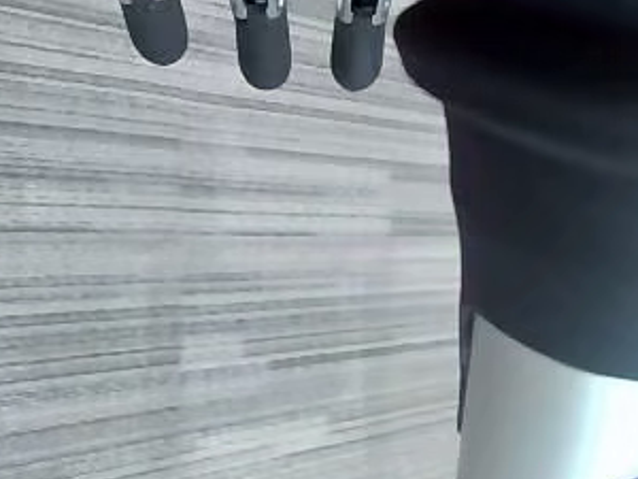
Measured from the camera, the farther of the point at (171, 220) and the point at (522, 171) is the point at (171, 220).
Comparing the point at (286, 273) and the point at (149, 32), the more distant object is the point at (286, 273).
The image puts the point at (173, 441) at a depth of 0.724 meters.
The distance between the lens and the point at (30, 150) is 0.627 meters.
Looking through the camera, the point at (249, 158) is about 0.747 meters away.
